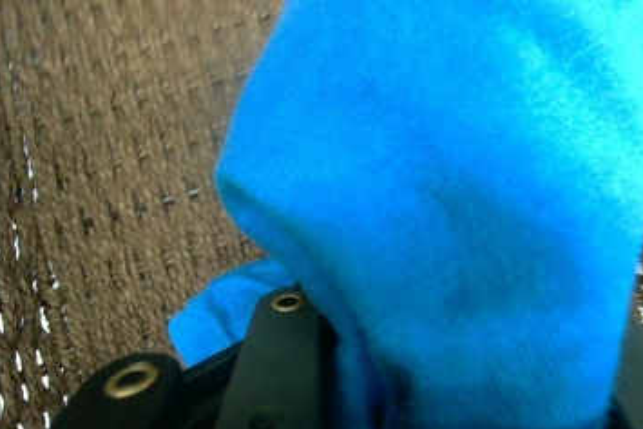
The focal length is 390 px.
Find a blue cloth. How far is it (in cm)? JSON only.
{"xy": [466, 207], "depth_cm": 6.0}
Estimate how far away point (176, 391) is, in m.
0.064
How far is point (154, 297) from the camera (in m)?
0.179
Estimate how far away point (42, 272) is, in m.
0.175
